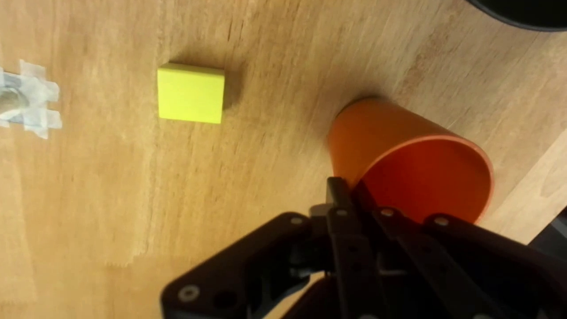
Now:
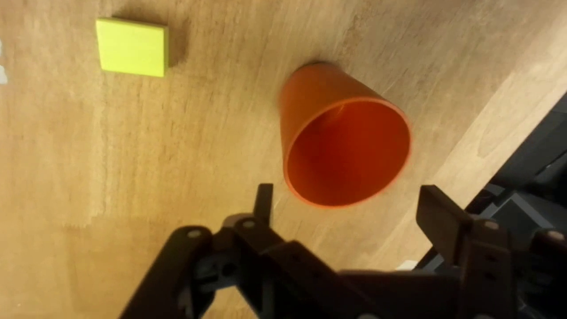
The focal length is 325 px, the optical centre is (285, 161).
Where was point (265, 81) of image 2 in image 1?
[318, 122]
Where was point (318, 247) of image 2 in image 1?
hidden
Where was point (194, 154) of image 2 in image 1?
[240, 195]
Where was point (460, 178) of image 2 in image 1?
[519, 218]
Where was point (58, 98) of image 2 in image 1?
[110, 141]
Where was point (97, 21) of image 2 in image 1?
[158, 69]
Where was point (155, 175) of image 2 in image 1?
[199, 216]
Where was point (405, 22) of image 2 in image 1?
[471, 60]
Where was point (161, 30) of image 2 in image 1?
[222, 78]
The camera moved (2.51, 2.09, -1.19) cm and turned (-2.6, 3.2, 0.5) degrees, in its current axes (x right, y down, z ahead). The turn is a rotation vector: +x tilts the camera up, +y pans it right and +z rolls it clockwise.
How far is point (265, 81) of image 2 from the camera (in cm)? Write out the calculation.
In image 1: (318, 122)
Lens distortion: small
Without the rotation = (318, 122) rotated by (2.6, -3.2, -0.5) degrees = (299, 107)
Disparity in x = 299 - 265 = 34 px
Pixels from centre = 299 - 285 = 14 px
Depth = (focal length × move right - pixels from centre × move ahead) / disparity = (325 × 2.51 - 14 × (-1.19)) / 34 = (815.75 - (-16.66)) / 34 = 832.41 / 34 = 24.5 cm
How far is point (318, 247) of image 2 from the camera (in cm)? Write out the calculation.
In image 1: hidden, so can't triangulate
Estimated depth ≈ 36.7 cm
